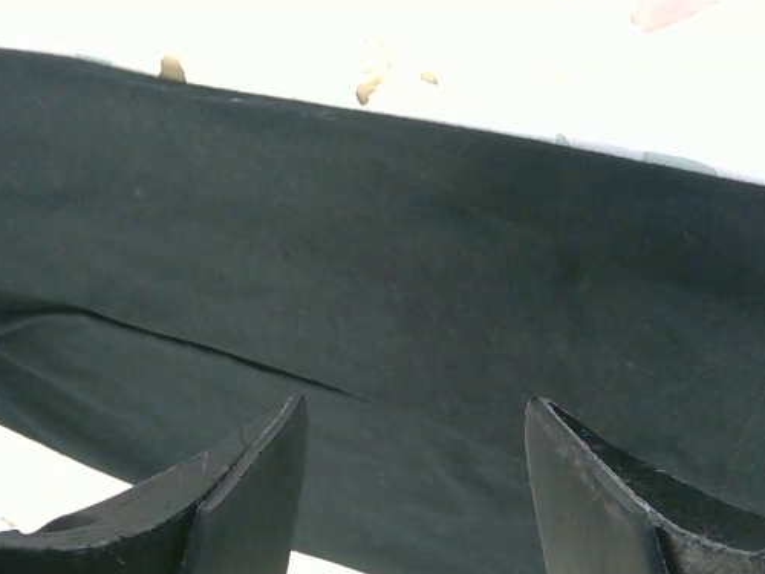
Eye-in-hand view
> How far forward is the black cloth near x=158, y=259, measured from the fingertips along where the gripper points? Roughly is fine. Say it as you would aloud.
One hundred three millimetres
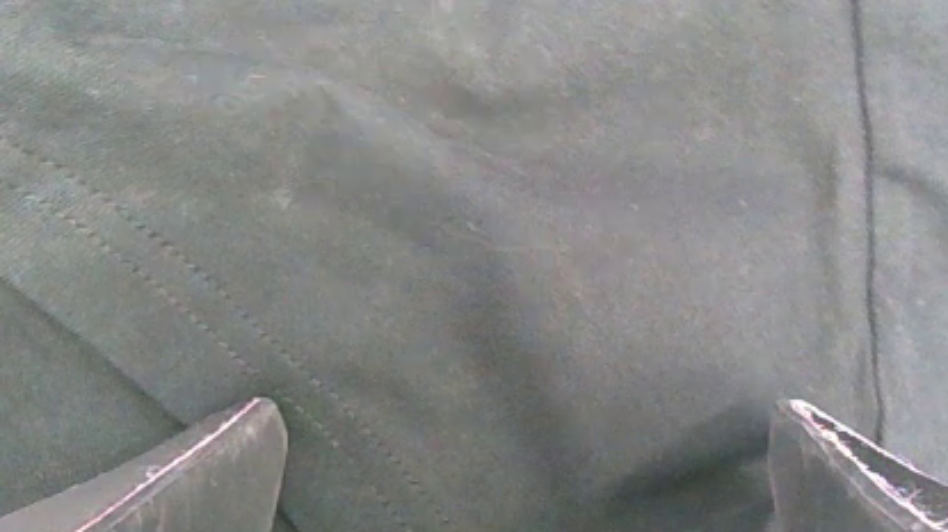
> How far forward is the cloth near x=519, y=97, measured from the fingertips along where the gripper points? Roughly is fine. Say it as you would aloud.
Forty-eight millimetres
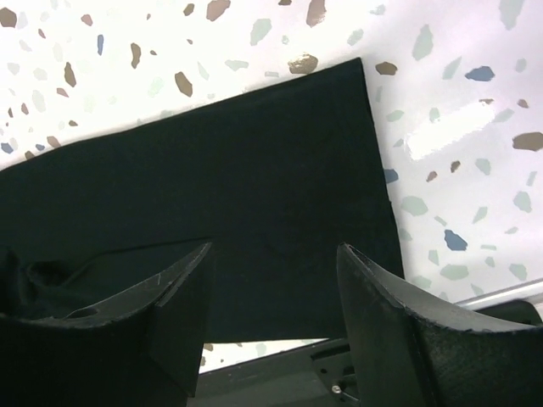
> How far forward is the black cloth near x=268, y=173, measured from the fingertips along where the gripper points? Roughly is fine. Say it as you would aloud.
One hundred sixteen millimetres
